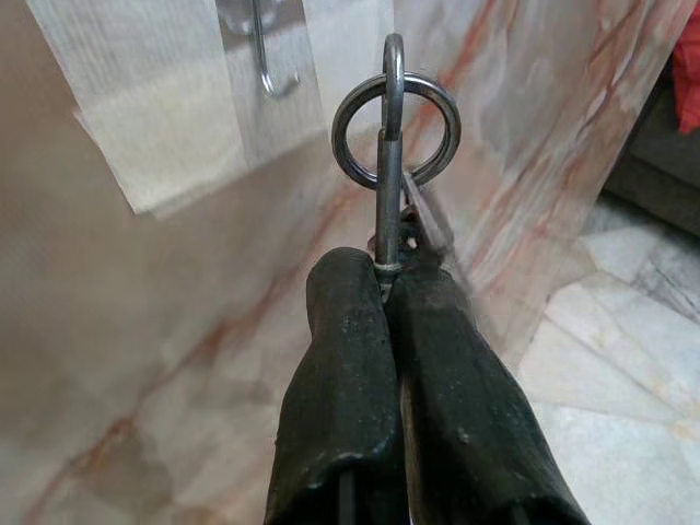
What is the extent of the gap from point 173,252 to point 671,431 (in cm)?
113.8

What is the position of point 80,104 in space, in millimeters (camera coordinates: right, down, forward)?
(-54, -32, 90)

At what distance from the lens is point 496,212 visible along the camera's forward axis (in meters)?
0.316

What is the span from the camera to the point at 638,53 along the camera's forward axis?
0.347 metres

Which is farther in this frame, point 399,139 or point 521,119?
point 521,119

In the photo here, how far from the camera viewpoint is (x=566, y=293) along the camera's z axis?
1137mm

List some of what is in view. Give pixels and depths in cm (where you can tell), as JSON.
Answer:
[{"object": "hook", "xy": [261, 56], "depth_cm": 11.3}, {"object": "key ring", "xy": [396, 130]}]

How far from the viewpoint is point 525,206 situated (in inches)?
14.19

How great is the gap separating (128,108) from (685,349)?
4.196ft

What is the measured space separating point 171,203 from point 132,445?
0.100 metres

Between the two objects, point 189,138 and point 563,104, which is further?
point 563,104

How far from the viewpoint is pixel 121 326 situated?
0.129 metres

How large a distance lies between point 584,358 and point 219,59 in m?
1.120

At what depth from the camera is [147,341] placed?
140 mm

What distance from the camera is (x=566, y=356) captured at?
1.035 meters

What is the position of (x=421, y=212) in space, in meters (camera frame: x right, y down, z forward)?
(0.016, -0.011, 0.099)

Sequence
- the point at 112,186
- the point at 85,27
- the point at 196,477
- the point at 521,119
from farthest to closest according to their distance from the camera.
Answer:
1. the point at 521,119
2. the point at 196,477
3. the point at 112,186
4. the point at 85,27

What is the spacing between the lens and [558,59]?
0.246 metres
